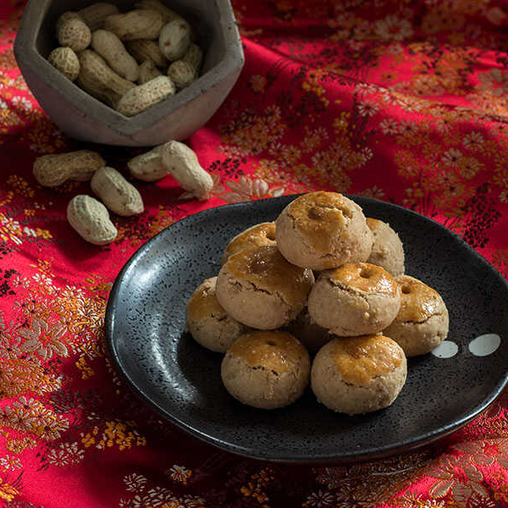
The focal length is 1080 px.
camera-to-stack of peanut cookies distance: 419 mm
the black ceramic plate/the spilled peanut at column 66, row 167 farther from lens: the spilled peanut
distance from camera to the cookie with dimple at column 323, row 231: 416 mm
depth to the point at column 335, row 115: 608 mm
